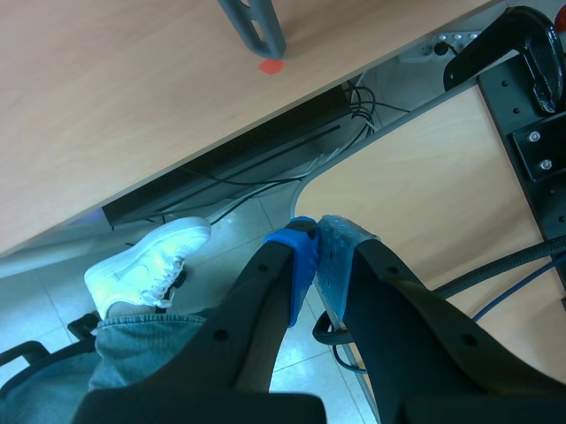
Operator: distance camera the floor located at (x=264, y=208)
Robot: 119.1cm.
Operator: What is the distance between the camera and point (x=484, y=83)?
Robot: Close to 35.0cm.
Operator: Point (x=131, y=395) closer than point (x=307, y=373)? (Y/N)
Robot: Y.
Operator: Length of the straight line joining point (x=365, y=156) and the floor located at (x=264, y=208)?
Robot: Looks like 82.8cm.
Operator: How far from the camera would you say point (x=258, y=228) is?
Robot: Around 120.3cm.
Operator: What distance separates point (x=356, y=233) from the camera?
Robot: It's 11.1cm away.
Operator: Report the depth value at point (x=76, y=314).
Robot: I'd estimate 136.5cm.
Operator: Please report the distance between the lens and point (x=365, y=156).
Robot: I'd say 37.8cm.
